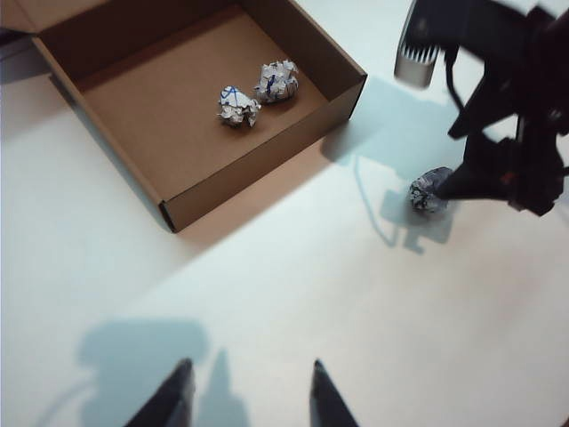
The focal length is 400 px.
Prompt: I'm wondering how far the box at pixel <258, 173> is from the surface at <364, 105>. I need it in cm. A rough figure will do.
Response: 14 centimeters

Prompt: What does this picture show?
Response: A dark robotic gripper is at a crumpled ball on a white surface, near an open cardboard box that holds two crumpled paper balls.

Prompt: Who's farther from the camera here, the box at pixel <258, 173> or the surface at <92, 348>?
Response: the box at pixel <258, 173>

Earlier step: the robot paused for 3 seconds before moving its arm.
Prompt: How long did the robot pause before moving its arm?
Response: 3 seconds

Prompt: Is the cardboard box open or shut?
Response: It is open.

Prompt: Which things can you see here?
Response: A cardboard box, crumpled balls, a dark robotic gripper and a white surface.

